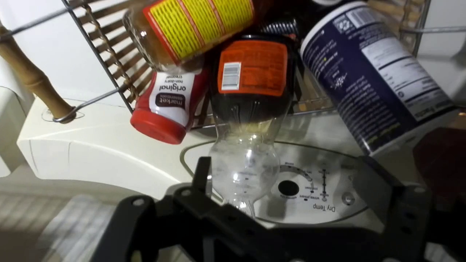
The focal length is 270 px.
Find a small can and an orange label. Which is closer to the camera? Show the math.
Small can: at (394, 104), depth ≈ 23.0 cm
Orange label: at (253, 58), depth ≈ 28.6 cm
Depths: 23.0 < 28.6
Closer: small can
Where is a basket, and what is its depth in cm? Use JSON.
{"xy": [97, 16], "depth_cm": 28.5}
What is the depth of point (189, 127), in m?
0.309
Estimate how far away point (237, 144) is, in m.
0.303
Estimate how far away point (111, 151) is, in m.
0.429
